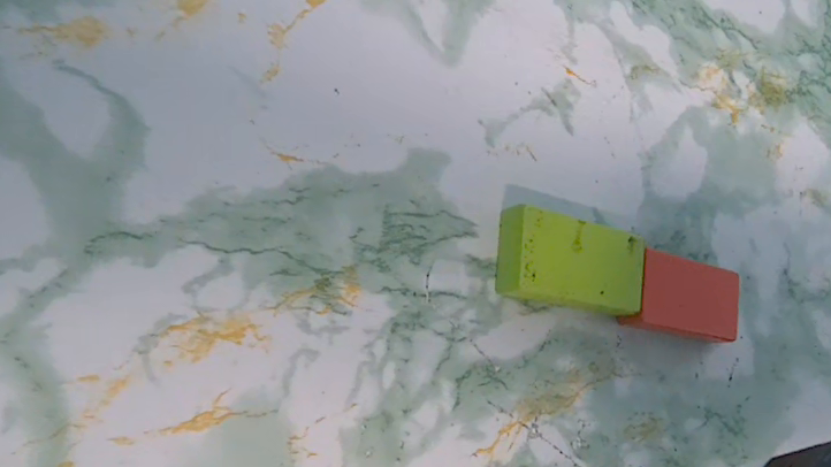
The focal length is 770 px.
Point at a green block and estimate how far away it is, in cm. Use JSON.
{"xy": [569, 260], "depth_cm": 28.6}
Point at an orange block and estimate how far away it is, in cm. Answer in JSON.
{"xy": [692, 293], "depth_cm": 32.6}
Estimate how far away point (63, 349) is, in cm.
20.1
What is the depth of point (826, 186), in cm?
41.5
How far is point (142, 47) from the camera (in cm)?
21.5
